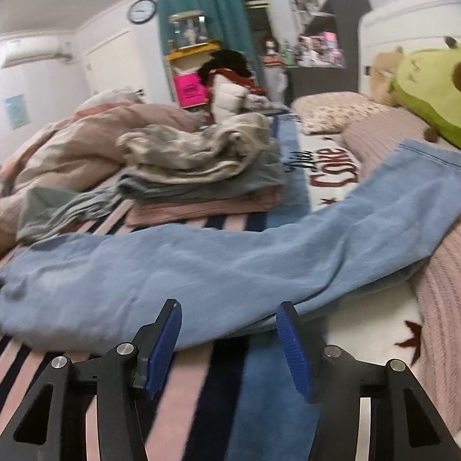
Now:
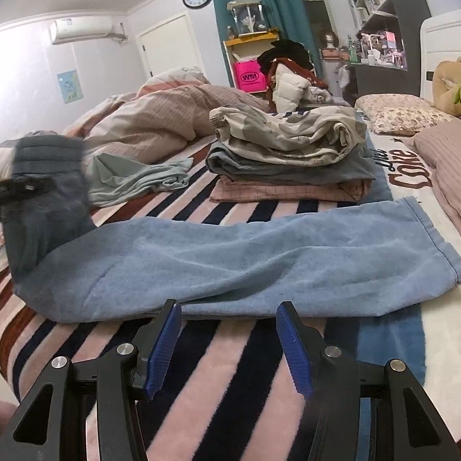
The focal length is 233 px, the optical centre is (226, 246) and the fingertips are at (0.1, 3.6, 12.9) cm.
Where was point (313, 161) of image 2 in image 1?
[213, 176]
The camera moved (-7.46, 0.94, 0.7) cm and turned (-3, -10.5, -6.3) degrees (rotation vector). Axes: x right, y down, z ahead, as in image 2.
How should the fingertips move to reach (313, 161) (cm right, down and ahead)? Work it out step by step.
In image 1: (213, 176)
Lens distortion: too large to triangulate
Depth by eye ≈ 30.6 cm
Right of the camera ≈ 12.7 cm
Down from the camera ≈ -12.4 cm
From the fingertips = (right, down, depth) − fingertips = (12.7, -12.4, 30.6) − (0.1, 3.6, 12.9) = (12.6, -16.0, 17.7) cm
Between the fingers? no
